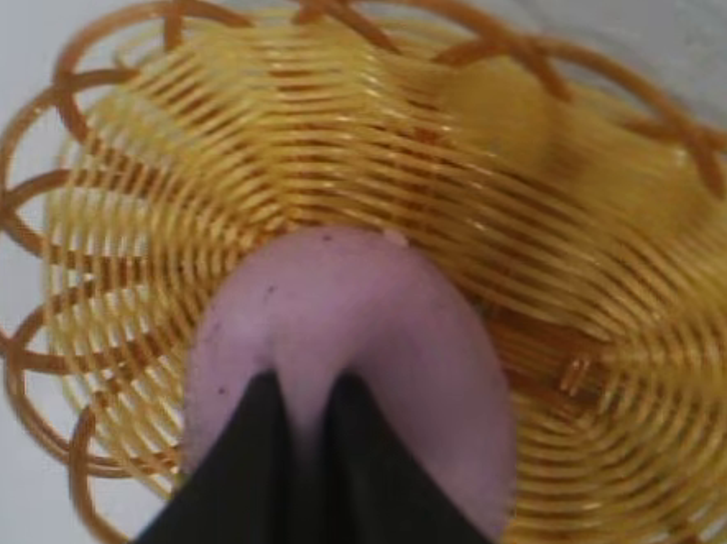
the point at (x=703, y=484) camera range (centimetres)	16.1
camera range to the point at (x=686, y=410) (centimetres)	16.0
measured depth of the point at (x=234, y=467) (centimetres)	9.4
more remote of the point at (x=520, y=456) and the point at (x=25, y=293)	point at (x=25, y=293)
depth to the point at (x=477, y=257) (centimetres)	16.7
direct distance the point at (x=686, y=410)–the point at (x=520, y=456) (centimetres)	3.3
d(the point at (x=25, y=293), the point at (x=703, y=484)) (centimetres)	15.7
camera-to-point at (x=319, y=155) distance (centimetres)	16.8
